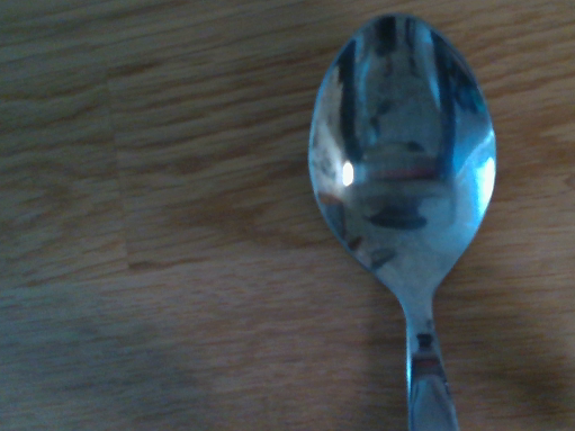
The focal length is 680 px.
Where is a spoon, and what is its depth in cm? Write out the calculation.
Position in the image: (401, 152)
Endpoints: (320, 209), (475, 232)
Apparent span = sqrt((475 - 320)^2 + (232 - 209)^2) = 157 px
Actual span ≈ 3.3 cm
Depth = focal length * actual span / apparent span = 680 * 3.3 / 157 = 14.3 cm
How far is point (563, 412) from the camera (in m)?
0.162
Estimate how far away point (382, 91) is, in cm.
14.0
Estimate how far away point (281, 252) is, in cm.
16.6
